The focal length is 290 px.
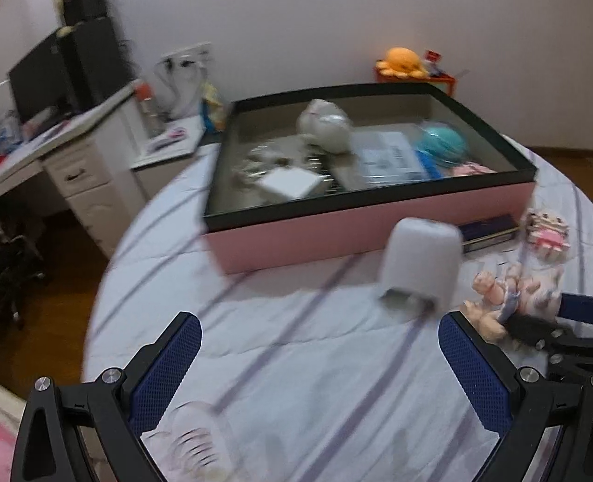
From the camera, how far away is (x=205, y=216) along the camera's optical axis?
18.7cm

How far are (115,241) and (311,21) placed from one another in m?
1.295

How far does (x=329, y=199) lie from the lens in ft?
0.612

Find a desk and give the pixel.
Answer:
[59, 143]

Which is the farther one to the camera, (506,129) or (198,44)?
(506,129)

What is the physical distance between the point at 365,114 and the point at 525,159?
228mm

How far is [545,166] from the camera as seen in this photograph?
0.855ft

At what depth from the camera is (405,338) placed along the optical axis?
0.166 metres

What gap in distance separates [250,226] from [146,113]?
1.257m

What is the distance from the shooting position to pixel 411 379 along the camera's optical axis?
14.7 centimetres

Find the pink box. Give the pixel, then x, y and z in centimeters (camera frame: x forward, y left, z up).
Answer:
(324,231), at (20.2, -2.0, 0.7)

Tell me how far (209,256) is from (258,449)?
159mm

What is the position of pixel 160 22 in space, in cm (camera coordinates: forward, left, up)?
(89.9, 63.9, 96.3)

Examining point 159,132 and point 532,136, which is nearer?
point 159,132

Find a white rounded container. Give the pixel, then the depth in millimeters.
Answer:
(417, 269), 163 millimeters

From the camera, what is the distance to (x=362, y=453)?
122mm

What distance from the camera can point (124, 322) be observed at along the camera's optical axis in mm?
202

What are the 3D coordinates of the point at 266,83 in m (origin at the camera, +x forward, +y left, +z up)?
(1.180, 0.148, 0.725)

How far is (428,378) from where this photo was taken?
0.144 m

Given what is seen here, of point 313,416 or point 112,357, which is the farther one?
point 112,357
